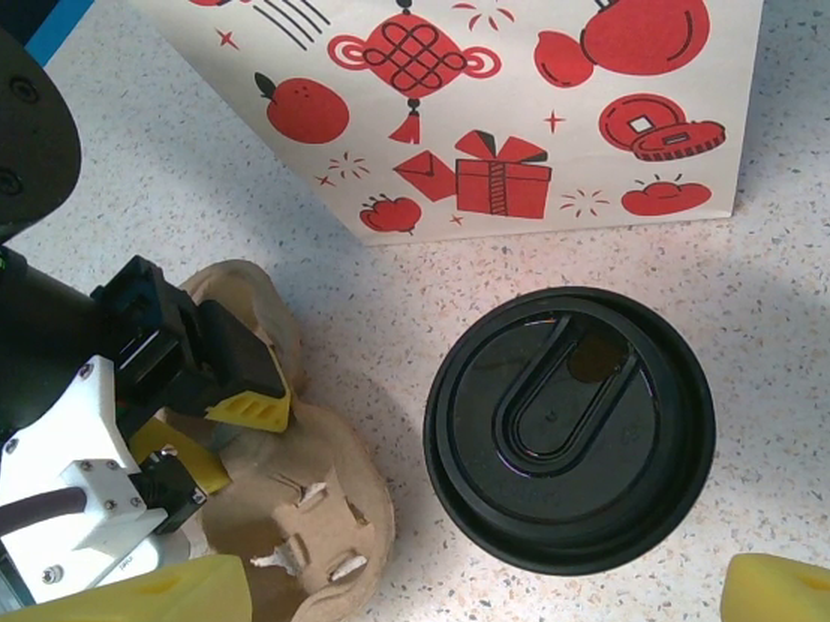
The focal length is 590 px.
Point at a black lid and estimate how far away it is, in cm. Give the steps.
Location: (571, 427)
Endpoints: (424, 431), (713, 431)
Apparent size = 713 - 424 = 289 px
True size ~ 8.6 cm
Depth = focal length * true size / apparent size = 590 * 8.6 / 289 = 17.6 cm
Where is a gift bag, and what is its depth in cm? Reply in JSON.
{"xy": [435, 119], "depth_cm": 24.7}
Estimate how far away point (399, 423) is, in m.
0.318
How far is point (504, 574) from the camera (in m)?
0.277
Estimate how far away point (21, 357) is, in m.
0.193
